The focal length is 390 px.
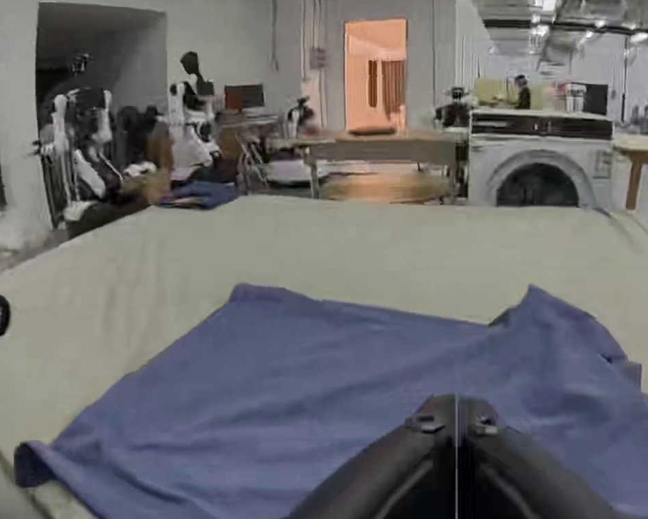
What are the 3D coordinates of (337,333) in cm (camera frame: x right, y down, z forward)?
(1.5, 9.7, 52.0)

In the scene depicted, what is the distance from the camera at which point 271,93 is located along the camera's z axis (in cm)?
625.2

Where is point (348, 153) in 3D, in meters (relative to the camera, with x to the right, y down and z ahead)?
(0.100, -0.492, 1.797)

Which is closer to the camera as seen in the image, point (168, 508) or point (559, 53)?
point (168, 508)

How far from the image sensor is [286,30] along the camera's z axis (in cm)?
579.4

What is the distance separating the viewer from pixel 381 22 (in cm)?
581.8

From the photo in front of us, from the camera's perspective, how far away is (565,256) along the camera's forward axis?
66.3 cm

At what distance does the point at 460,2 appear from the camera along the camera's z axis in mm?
5295

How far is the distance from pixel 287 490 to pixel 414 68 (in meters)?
6.570

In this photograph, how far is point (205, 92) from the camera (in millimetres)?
3818

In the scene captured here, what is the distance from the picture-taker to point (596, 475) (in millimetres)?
234

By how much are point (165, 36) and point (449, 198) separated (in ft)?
15.260

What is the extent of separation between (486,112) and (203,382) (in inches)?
54.30

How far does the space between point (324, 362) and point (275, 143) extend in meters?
3.971

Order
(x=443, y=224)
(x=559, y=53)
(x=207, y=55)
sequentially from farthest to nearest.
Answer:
1. (x=559, y=53)
2. (x=207, y=55)
3. (x=443, y=224)

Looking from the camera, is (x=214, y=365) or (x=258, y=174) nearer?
(x=214, y=365)

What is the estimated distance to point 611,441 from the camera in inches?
9.78

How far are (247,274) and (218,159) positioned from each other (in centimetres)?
356.8

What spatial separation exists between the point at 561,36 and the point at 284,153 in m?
6.291

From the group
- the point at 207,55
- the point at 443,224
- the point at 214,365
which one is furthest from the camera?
the point at 207,55

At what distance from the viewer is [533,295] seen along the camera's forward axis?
445 mm

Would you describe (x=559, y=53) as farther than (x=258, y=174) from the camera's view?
Yes

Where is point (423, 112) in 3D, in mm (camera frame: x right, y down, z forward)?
(1557, -2437, 6004)
